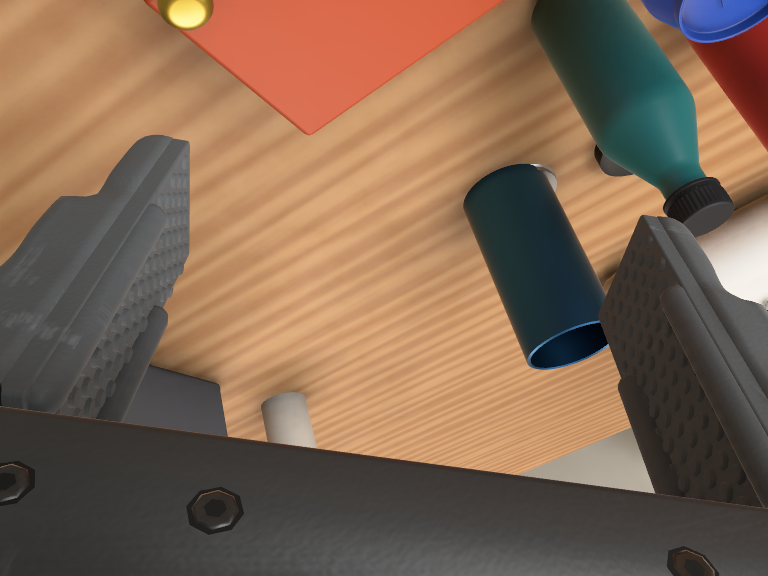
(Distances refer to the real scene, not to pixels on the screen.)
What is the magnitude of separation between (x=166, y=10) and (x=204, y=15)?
0.035ft

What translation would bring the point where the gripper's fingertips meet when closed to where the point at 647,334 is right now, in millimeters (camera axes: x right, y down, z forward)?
(46, 21, -16)

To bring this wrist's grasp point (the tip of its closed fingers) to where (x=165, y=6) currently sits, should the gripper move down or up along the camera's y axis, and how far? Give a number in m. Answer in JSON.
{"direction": "up", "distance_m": 0.069}

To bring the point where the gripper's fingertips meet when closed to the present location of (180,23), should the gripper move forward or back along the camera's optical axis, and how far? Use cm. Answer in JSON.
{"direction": "forward", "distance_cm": 5.2}

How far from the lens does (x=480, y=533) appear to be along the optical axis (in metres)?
0.06

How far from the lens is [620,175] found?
0.47 meters

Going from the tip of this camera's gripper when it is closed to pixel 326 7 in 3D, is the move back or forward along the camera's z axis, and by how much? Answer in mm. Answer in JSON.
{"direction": "forward", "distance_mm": 91}

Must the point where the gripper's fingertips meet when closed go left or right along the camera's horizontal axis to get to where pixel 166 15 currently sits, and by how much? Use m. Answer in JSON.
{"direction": "left", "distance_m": 0.068}

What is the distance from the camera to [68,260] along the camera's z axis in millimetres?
101

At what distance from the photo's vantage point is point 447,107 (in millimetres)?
391

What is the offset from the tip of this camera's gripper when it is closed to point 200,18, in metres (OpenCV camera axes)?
(-0.059, -0.067, 0.052)

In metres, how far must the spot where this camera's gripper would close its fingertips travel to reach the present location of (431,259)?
0.38

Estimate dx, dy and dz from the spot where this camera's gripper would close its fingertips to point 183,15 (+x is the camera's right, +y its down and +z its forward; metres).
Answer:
(-0.064, -0.067, 0.050)

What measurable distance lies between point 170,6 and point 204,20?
0.01 meters

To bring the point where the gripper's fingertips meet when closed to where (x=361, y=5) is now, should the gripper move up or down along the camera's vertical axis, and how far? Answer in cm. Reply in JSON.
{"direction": "up", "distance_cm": 8.8}

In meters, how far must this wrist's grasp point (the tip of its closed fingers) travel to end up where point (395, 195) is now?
0.30

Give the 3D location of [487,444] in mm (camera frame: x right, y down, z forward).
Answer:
(150, 227, 1009)

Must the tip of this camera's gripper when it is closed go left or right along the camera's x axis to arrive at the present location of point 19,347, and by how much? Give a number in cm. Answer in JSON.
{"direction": "left", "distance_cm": 5.0}

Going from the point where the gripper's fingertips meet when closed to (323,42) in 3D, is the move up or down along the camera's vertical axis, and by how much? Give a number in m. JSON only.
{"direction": "up", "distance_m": 0.078}
